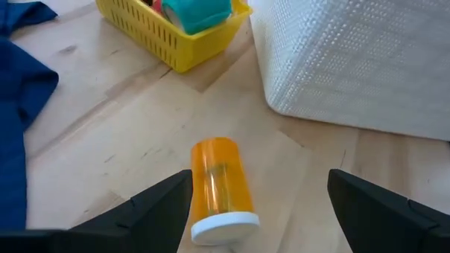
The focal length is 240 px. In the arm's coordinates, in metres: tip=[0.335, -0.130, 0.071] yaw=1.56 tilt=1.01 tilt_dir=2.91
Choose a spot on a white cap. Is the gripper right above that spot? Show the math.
White cap: pixel (224, 227)
Where the gripper would land: (232, 210)
Offset right in the image ~ -0.003 m
Offset up in the image ~ -0.009 m
Image right, in the arm's axes = (cos(yaw), sin(yaw)) = (cos(1.56), sin(1.56)) = (0.011, 1.000)
Image up, in the arm's axes = (-sin(yaw), cos(yaw)) = (-1.000, 0.011)
Move = offset right * image right + offset up * image up = -0.003 * (0.011, 1.000) + (-0.009) * (-1.000, 0.011) = (0.009, -0.003) m
Target = tip + move = (0.335, -0.130) + (0.009, -0.003) = (0.344, -0.133) m
Length of the move = sqrt(0.009**2 + (-0.003)**2) = 0.009 m
Lined up (within 0.02 m)? 0.009 < 0.02, so yes
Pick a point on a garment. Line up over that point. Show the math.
Garment: pixel (28, 80)
Where the gripper would land: (232, 210)
Offset right in the image ~ -0.160 m
Offset up in the image ~ 0.098 m
Image right, in the arm's axes = (cos(yaw), sin(yaw)) = (cos(1.56), sin(1.56)) = (0.011, 1.000)
Image up, in the arm's axes = (-sin(yaw), cos(yaw)) = (-1.000, 0.011)
Move = offset right * image right + offset up * image up = -0.160 * (0.011, 1.000) + 0.098 * (-1.000, 0.011) = (-0.100, -0.159) m
Target = tip + move = (0.335, -0.130) + (-0.100, -0.159) = (0.235, -0.289) m
Length of the move = sqrt((-0.100)**2 + (-0.159)**2) = 0.188 m
Lined up to begin with (within 0.02 m)? 0.188 >= 0.02, so no
